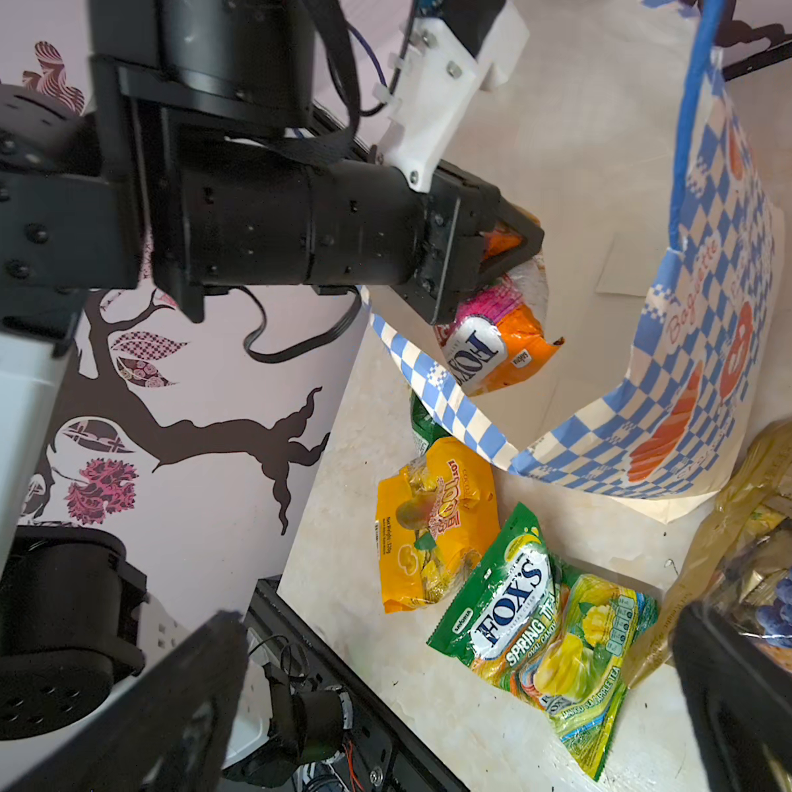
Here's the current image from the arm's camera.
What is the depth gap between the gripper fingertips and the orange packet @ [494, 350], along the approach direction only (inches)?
About 7.6 inches.

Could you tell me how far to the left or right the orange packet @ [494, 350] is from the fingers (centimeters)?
1.8 centimeters to the right.

